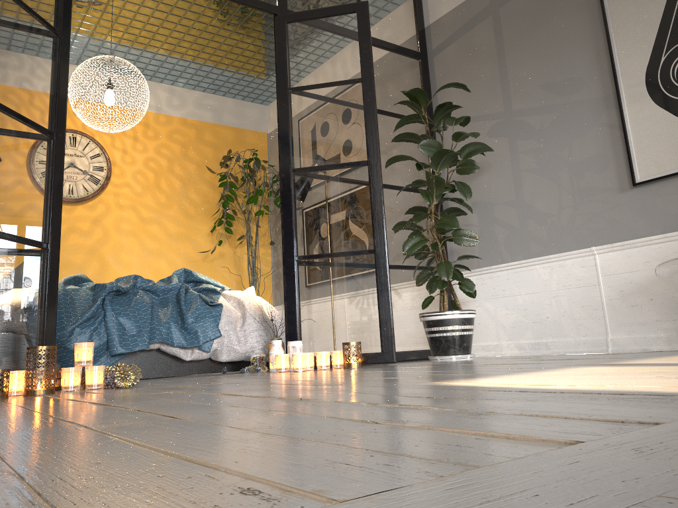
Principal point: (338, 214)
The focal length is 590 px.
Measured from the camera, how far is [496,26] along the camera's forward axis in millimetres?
4166

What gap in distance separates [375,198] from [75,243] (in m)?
3.26

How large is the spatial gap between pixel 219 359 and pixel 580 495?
3.39 m

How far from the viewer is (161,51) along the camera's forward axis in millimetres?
5588

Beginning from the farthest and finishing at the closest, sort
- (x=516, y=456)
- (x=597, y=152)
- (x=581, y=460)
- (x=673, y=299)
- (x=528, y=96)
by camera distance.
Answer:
(x=528, y=96), (x=597, y=152), (x=673, y=299), (x=516, y=456), (x=581, y=460)

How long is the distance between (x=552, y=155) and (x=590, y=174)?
299 mm

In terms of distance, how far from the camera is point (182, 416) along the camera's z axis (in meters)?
1.14

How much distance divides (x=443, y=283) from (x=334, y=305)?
0.71 metres

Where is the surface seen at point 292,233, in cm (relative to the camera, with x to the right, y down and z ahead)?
(-28, 12, 359)

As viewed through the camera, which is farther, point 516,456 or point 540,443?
point 540,443

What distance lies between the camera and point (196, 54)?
18.7ft

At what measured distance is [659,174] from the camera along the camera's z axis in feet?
10.2

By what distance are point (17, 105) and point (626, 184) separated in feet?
10.3

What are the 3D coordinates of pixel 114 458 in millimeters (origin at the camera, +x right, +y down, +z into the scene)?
(-269, 292, 700)

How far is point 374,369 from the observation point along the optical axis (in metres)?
2.89

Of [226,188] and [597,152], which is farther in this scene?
[226,188]

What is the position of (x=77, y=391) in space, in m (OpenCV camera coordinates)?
(-1.08, 0.73, 2.41)

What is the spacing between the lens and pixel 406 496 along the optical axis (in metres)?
0.43

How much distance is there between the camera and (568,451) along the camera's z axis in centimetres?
56

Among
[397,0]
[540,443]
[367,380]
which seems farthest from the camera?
[397,0]

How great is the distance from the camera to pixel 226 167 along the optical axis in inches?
232

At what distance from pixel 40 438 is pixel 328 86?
121 inches

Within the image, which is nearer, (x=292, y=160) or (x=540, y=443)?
(x=540, y=443)
